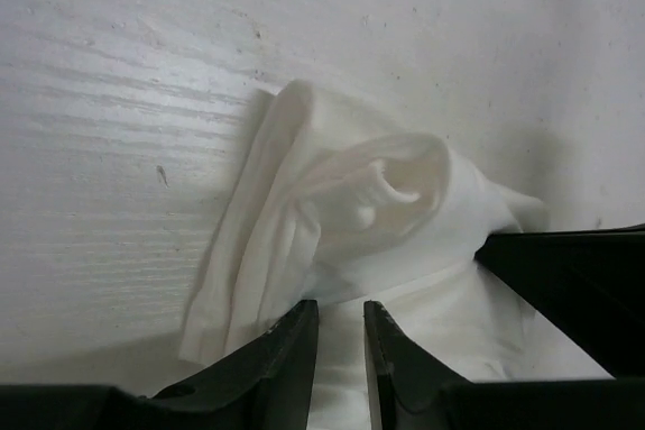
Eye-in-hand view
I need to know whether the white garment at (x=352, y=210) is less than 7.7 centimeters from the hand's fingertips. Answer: yes
